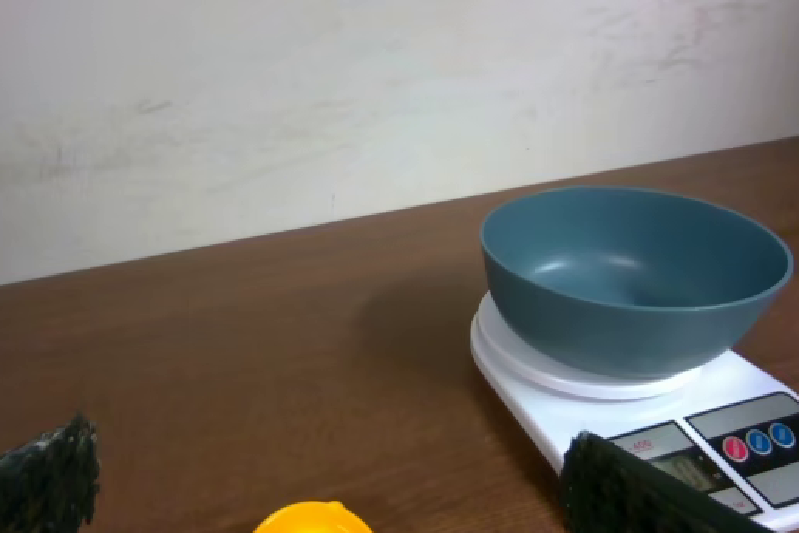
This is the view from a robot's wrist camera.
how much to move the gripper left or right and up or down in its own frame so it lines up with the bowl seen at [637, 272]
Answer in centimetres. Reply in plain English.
Aligning the claw with the bowl seen at [637, 272] in the gripper's own frame takes 22.2 cm to the right and 8.7 cm down.

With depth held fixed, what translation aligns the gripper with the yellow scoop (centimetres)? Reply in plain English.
For the TCP to aim directly at the yellow scoop, the required in-plane correction is 1.1 cm to the left and 14.7 cm down.

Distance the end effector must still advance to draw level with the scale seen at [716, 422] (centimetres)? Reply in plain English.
In the pointing direction, the distance still to close between the jaws and the scale is 14.5 cm.

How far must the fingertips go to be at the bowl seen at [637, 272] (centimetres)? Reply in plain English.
The bowl lies roughly 35.6 cm from the fingertips.

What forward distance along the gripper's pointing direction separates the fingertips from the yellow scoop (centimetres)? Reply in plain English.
The forward offset of the yellow scoop from the gripper's fingertips along the approach axis is 9.7 cm.

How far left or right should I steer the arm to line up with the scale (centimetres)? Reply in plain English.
Measured sideways from the fingers, the position of the scale is 21.4 cm to the right.

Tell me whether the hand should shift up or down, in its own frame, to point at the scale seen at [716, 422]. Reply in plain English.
To aim directly at the scale seen at [716, 422], the end effector must shift, in its own frame, down.

